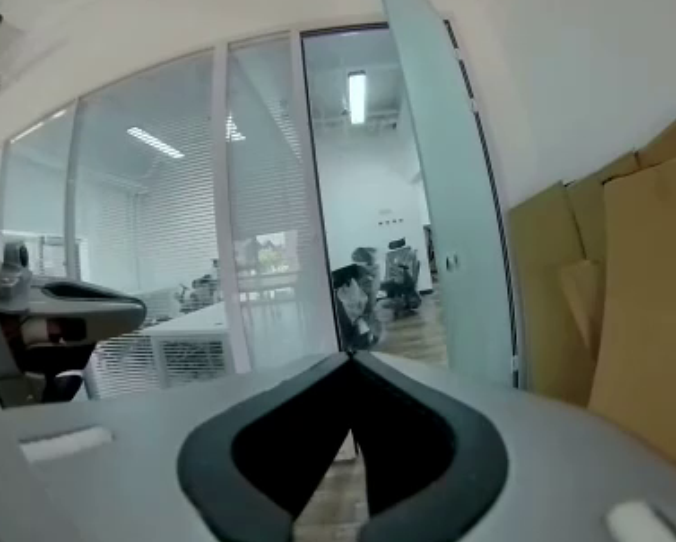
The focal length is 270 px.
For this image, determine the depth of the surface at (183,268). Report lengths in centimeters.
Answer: 121.9
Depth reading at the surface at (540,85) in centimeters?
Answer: 80.9
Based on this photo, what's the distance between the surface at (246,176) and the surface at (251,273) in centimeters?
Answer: 44.4
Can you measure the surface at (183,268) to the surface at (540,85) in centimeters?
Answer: 183.8
